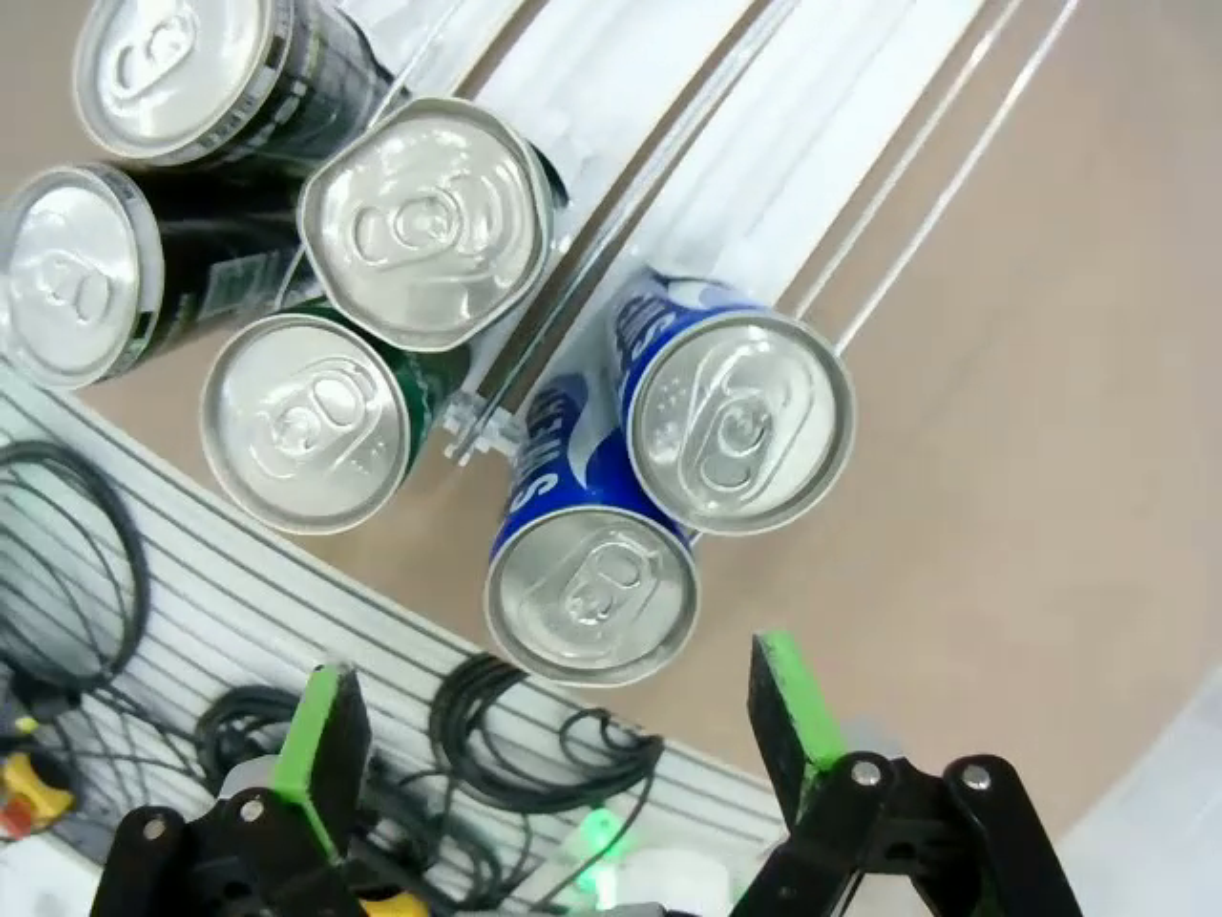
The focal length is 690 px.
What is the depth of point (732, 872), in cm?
58.8
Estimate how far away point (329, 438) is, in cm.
14.3
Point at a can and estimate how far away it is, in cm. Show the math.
Pixel: (592, 593)
Edge pixels: (507, 509), (692, 556)
Size in pixels = sqrt((692 - 507)^2 + (556 - 509)^2) = 191 px
Actual size ≈ 4.5 cm
Distance from the camera = focal length * actual size / size in pixels = 690 * 4.5 / 191 = 16.3 cm
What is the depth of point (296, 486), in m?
0.147
